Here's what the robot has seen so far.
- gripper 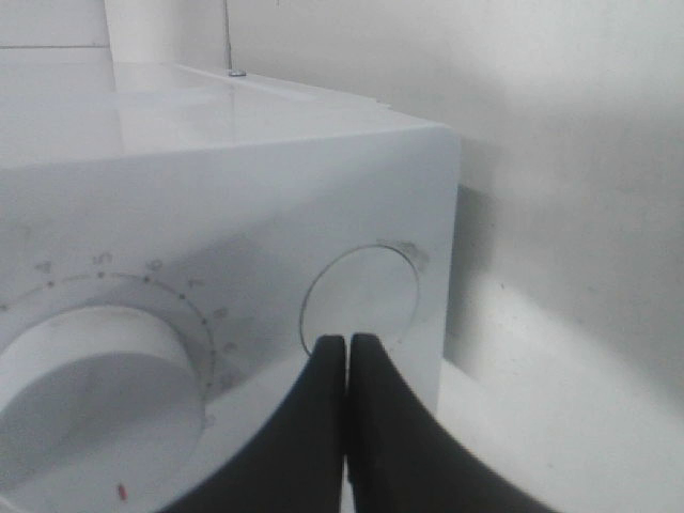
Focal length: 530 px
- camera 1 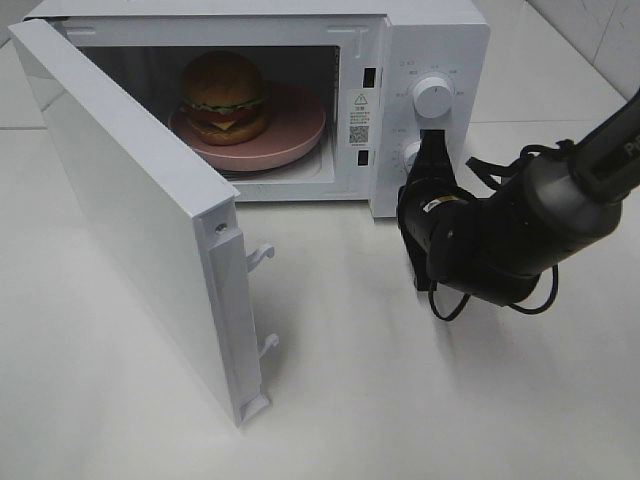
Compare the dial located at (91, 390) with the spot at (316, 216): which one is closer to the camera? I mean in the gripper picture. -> The dial located at (91, 390) is nearer.
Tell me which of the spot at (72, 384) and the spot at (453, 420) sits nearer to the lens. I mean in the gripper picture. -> The spot at (72, 384) is the nearer one.
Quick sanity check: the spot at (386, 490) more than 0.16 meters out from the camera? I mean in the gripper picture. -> No.
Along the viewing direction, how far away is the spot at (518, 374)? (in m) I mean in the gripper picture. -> That's 0.157 meters.
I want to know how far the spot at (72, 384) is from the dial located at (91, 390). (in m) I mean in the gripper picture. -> Around 0.003 meters, point to point.
